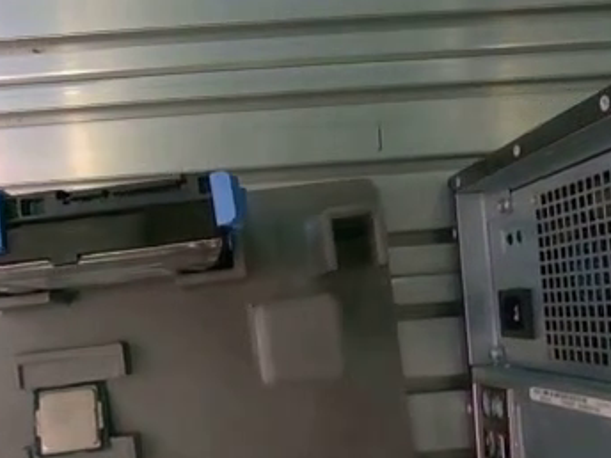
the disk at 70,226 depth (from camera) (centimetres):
21.6
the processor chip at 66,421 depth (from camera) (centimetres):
33.8
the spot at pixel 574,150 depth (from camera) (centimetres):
28.2
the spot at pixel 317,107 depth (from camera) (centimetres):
39.3
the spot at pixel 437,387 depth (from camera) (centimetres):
38.5
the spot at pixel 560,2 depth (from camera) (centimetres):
41.7
